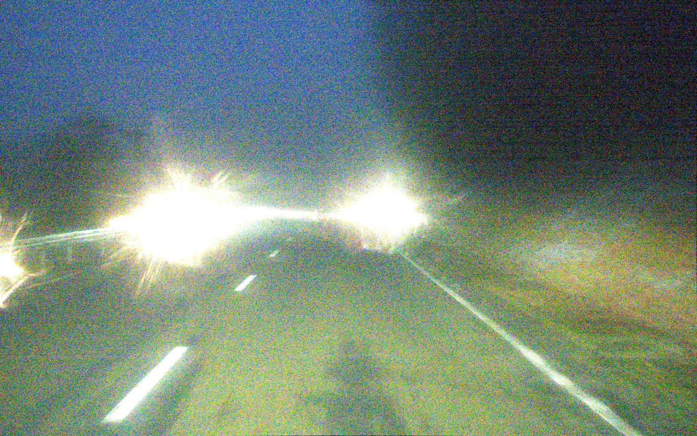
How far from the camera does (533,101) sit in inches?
1763

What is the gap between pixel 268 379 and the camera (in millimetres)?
10465

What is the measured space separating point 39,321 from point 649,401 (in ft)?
27.0

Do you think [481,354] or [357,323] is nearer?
[481,354]

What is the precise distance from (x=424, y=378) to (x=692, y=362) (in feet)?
7.70

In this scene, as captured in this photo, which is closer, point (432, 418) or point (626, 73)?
point (432, 418)

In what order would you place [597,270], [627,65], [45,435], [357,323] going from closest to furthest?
[45,435] < [357,323] < [597,270] < [627,65]

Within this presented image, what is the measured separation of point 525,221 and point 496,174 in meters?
19.2

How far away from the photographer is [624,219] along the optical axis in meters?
21.1

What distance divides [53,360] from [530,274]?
11850 millimetres

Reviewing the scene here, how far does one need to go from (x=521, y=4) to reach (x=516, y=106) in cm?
1188

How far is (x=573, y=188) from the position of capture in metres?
31.0

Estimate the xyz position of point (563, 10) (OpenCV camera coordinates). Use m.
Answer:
(5.54, -5.12, 31.65)

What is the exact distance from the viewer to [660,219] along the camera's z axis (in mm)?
19399

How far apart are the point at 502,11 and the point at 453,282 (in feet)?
60.7

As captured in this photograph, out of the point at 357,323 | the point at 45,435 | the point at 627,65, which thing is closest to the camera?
the point at 45,435

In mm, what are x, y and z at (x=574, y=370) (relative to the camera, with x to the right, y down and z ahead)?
(2093, 1425, 11410)

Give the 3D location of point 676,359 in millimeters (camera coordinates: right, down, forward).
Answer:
(2903, 1270, 10927)

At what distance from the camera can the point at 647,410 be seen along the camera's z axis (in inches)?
364

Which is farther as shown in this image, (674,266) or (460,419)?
(674,266)

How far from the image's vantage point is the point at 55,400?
9.35m

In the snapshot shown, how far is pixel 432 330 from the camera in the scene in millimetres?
14371

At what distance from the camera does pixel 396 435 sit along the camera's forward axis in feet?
26.8
